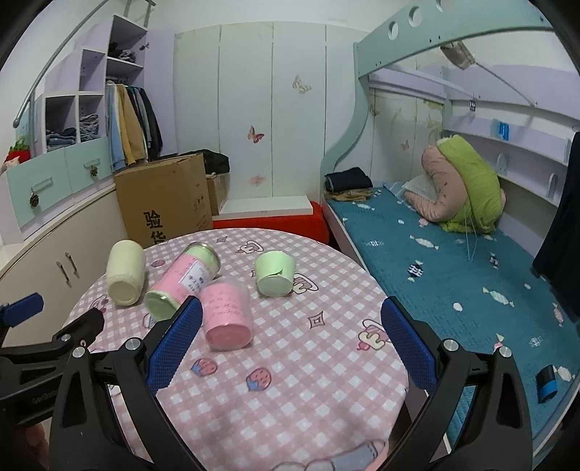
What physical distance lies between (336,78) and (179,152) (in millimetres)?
1317

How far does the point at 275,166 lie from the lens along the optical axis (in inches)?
64.77

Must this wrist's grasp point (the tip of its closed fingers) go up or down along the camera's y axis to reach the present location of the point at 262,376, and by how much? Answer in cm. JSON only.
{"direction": "down", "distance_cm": 11.8}

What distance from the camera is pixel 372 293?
0.323m

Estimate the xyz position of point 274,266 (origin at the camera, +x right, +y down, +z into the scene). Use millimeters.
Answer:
(-20, 42, 306)

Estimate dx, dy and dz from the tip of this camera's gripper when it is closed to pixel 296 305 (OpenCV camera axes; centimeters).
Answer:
(0.9, 6.3, 18.3)

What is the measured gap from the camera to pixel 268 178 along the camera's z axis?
5.515 ft

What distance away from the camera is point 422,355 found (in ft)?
0.208

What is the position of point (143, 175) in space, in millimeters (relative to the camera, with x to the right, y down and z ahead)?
(-709, -293, 889)

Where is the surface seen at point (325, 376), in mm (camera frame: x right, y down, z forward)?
(39, 153, 208)

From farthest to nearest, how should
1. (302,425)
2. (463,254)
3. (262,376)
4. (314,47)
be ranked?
1. (314,47)
2. (463,254)
3. (262,376)
4. (302,425)

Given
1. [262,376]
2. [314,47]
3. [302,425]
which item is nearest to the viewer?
[302,425]

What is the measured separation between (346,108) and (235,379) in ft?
5.754

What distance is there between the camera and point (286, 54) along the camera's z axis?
1237 mm

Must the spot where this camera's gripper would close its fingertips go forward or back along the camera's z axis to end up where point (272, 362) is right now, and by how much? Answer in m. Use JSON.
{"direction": "forward", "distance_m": 0.098}

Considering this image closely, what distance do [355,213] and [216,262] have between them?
3.612ft

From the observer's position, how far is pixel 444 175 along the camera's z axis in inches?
42.62

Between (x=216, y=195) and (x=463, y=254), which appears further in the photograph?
(x=216, y=195)

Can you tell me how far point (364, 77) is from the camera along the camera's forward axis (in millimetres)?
1300

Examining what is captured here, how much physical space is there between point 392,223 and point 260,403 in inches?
47.81

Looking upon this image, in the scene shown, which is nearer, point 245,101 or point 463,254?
point 463,254

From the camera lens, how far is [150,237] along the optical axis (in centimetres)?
105.3

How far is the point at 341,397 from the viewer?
182 mm

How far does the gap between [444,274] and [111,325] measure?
106.0 cm

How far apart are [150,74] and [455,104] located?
2.527 metres

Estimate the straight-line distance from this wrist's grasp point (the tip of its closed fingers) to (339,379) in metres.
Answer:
0.148

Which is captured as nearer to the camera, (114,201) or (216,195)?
(114,201)
